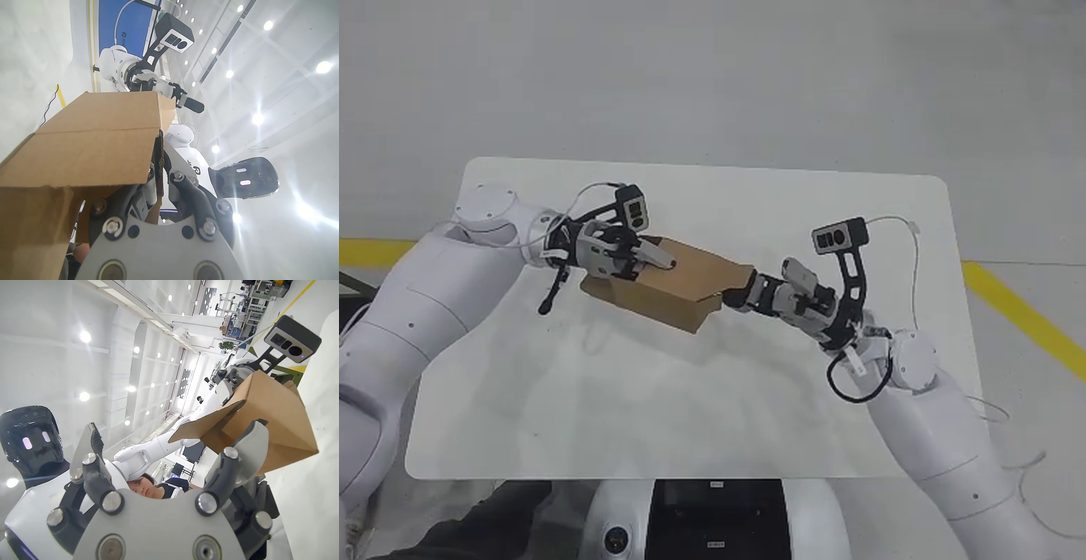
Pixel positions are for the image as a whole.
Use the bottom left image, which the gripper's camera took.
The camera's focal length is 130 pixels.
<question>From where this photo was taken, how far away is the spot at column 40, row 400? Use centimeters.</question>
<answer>Approximately 273cm.</answer>
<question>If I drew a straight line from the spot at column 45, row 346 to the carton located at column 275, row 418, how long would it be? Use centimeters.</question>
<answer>Around 394cm.</answer>
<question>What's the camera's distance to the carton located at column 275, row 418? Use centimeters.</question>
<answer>11cm or so.</answer>
